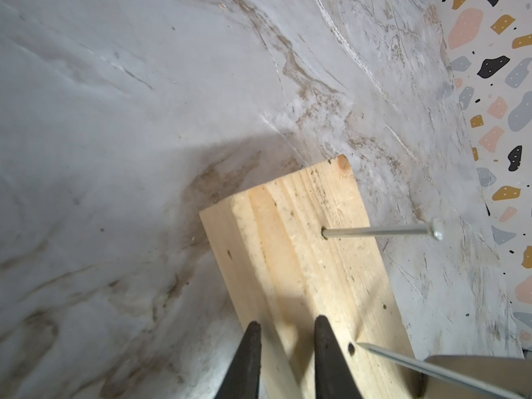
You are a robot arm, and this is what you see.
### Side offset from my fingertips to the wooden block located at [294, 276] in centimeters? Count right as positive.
+0.7

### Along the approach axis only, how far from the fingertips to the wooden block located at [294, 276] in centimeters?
0.8

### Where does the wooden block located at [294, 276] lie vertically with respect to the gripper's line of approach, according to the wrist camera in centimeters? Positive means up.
+2.1

